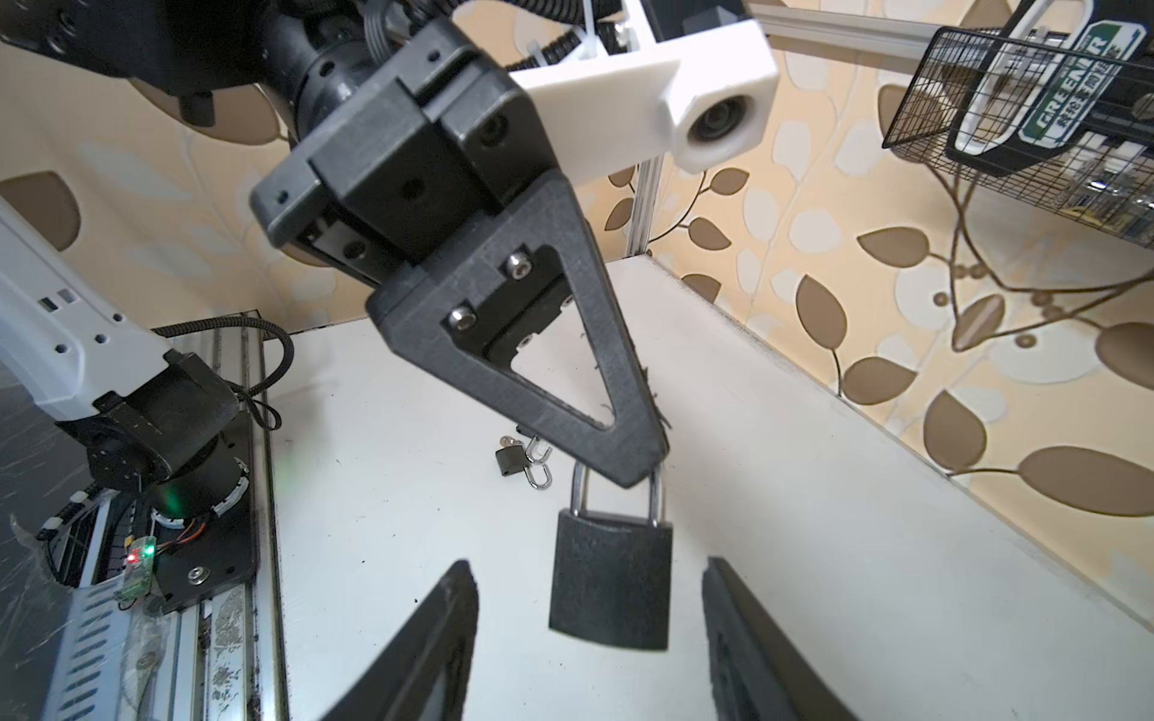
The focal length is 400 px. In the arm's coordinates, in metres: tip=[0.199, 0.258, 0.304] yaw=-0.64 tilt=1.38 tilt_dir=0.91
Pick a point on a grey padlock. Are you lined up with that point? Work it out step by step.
Grey padlock: at (615, 551)
Spot straight below the gripper: (580, 607)
Offset right in the picture: about 0.008 m
Offset up in the picture: about 0.009 m
Picture right, in the arm's axes = (cos(yaw), sin(yaw)) = (cos(-0.64), sin(-0.64)) = (0.802, -0.597)
Picture up, in the arm's axes = (-sin(yaw), cos(yaw)) = (0.597, 0.802)
Move = offset right * picture right + offset up * picture up = 0.008 * (0.802, -0.597) + 0.009 * (0.597, 0.802) = (0.012, 0.002) m
New position = tip + move = (0.199, 0.258) + (0.012, 0.002) = (0.211, 0.260) m
Distance to move = sqrt(0.012^2 + 0.002^2) = 0.012 m
Lined up (within 0.02 m)? 0.012 < 0.02, so yes
